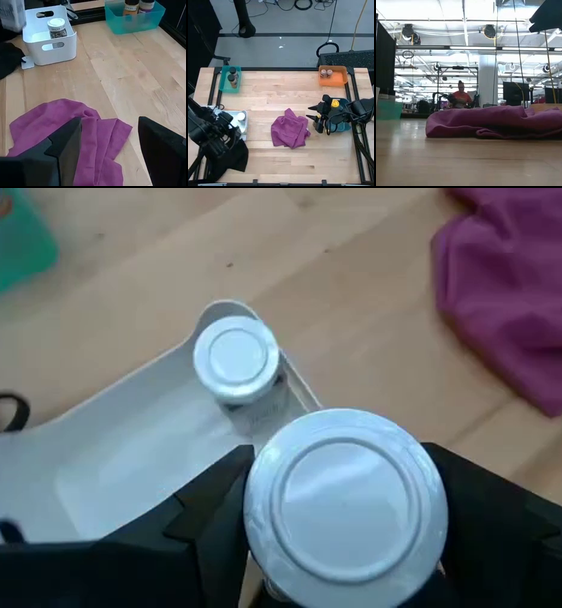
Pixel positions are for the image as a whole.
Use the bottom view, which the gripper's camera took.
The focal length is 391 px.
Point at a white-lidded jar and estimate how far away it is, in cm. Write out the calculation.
Pixel: (346, 494)
Edge pixels: (244, 508), (445, 508)
Apparent size = 445 - 244 = 201 px
True size: about 4.2 cm
Depth = focal length * true size / apparent size = 391 * 4.2 / 201 = 8.2 cm
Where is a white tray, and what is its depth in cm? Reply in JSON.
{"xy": [87, 475], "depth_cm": 29.3}
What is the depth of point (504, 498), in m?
0.070
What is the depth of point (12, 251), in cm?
30.7
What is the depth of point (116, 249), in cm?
33.2
